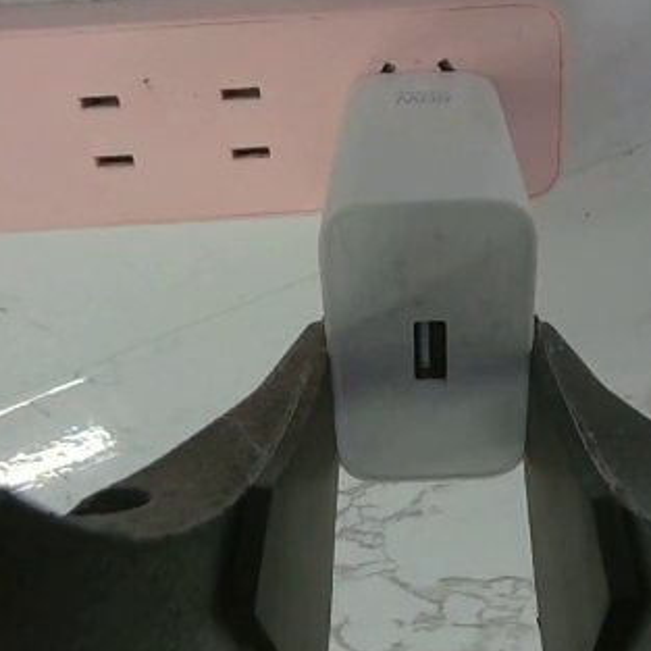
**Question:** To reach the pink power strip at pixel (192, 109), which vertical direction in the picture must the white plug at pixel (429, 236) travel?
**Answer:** Up

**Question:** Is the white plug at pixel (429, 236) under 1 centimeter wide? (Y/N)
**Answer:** N

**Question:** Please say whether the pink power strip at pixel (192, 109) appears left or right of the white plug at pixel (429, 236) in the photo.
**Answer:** Left

